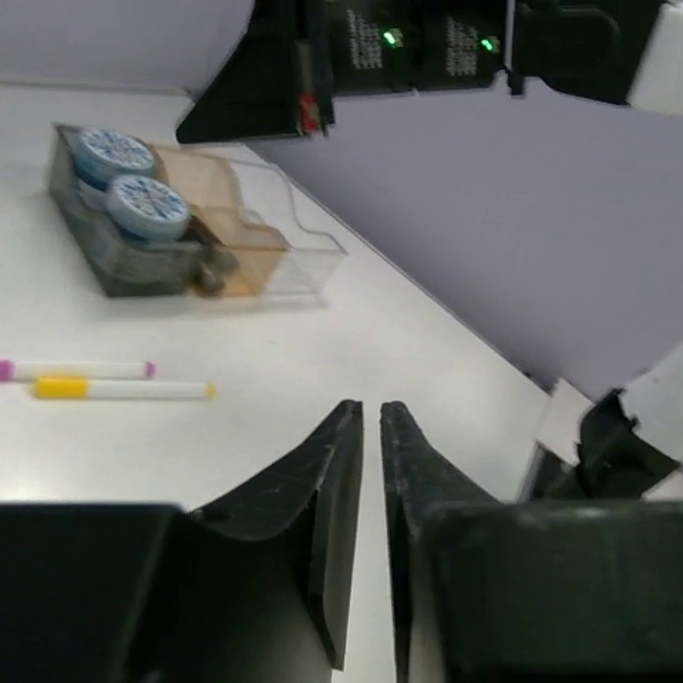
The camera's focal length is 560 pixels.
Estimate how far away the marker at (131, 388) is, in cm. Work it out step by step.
True span ≈ 12.1 cm
Opposite edges: (34, 388), (214, 388)
Span in the image = 214 - 34 = 180 px
Depth = focal length × true span / span in the image = 560 × 12.1 / 180 = 37.6 cm
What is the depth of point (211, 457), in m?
0.402
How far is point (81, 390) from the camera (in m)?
0.377
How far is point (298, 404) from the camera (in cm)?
49.0
